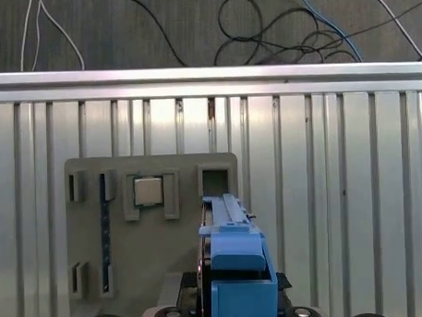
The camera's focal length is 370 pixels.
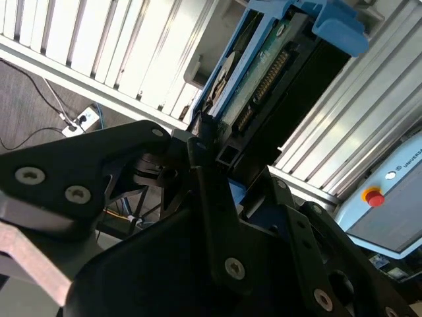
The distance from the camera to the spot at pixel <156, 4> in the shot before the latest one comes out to 128.6 cm.
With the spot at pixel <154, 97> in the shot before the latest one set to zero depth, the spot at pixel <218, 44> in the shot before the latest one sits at 84.3 cm.
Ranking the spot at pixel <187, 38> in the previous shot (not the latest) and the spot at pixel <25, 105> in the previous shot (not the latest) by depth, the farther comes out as the spot at pixel <187, 38> in the previous shot (not the latest).
